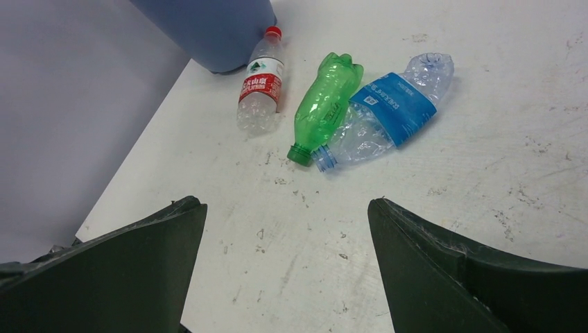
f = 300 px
If columns are counted from the image's right edge, is the red-label bottle located at (260, 87)'s column number minus the crushed blue-label bottle located at (388, 107)'s positive or negative?
Answer: positive
Turning the image 90 degrees clockwise, in which half would the crushed blue-label bottle located at (388, 107) land, bottom or top?
Answer: bottom
